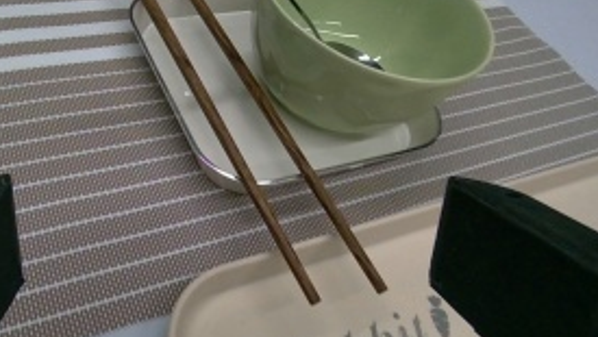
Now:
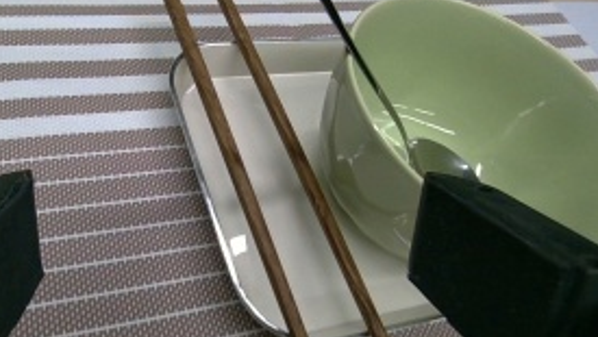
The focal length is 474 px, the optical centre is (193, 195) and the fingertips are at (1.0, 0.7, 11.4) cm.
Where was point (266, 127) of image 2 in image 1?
[213, 49]
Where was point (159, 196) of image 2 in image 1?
[131, 104]
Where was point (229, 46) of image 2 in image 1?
out of view
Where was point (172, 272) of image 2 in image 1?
[147, 155]
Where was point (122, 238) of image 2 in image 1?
[104, 134]
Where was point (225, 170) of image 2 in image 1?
[180, 74]
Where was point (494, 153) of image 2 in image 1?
[391, 48]
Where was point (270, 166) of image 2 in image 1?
[218, 75]
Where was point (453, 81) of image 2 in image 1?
out of view
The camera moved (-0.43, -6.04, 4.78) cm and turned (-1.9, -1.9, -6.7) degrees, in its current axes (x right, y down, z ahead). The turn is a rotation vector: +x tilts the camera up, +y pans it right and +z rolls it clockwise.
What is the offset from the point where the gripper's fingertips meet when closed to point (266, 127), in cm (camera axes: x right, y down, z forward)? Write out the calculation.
Same point in image 1: (213, 49)
Lens distortion: small
With the camera's turn undone = (213, 49) rotated by (1.9, 1.9, 6.7) degrees = (247, 36)
Parallax in y = 36 − 127 = -91 px
Pixels from centre = 36 − 195 = -159 px
Depth = (focal length × move down − pixels from centre × move ahead) / parallax = (474 × (-6.04) − (-159) × 4.78) / (-91) = (-2862.96 − (-760.02)) / (-91) = -2102.94 / (-91) = 23.1 cm
Right of the camera = (x − centre x) × depth / focal length = (266 − 193) × 23.1 / 474 = 3.6 cm
Down from the camera = (y − centre y) × depth / focal length = (127 − 195) × 23.1 / 474 = -3.3 cm
Offset = (right, down, depth) − fingertips = (3.6, -3.3, 23.1) − (1.0, 0.7, 11.4) = (2.6, -4.0, 11.7) cm
Would the fingertips close on that exact spot? no
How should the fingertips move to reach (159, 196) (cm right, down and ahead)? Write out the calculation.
Same point in image 1: (131, 104)
Lens distortion: small
With the camera's turn undone = (131, 104) rotated by (1.9, 1.9, 6.7) degrees = (158, 82)
Parallax in y = 82 − 196 = -114 px
Pixels from centre = 82 − 195 = -113 px
Depth = (focal length × move down − pixels from centre × move ahead) / parallax = (474 × (-6.04) − (-113) × 4.78) / (-114) = (-2862.96 − (-540.14)) / (-114) = -2322.82 / (-114) = 20.4 cm
Right of the camera = (x − centre x) × depth / focal length = (159 − 193) × 20.4 / 474 = -1.5 cm
Down from the camera = (y − centre y) × depth / focal length = (196 − 195) × 20.4 / 474 = 0.0 cm
Offset = (right, down, depth) − fingertips = (-1.5, 0.0, 20.4) − (1.0, 0.7, 11.4) = (-2.5, -0.7, 9.0) cm
Would the fingertips close on that exact spot? no
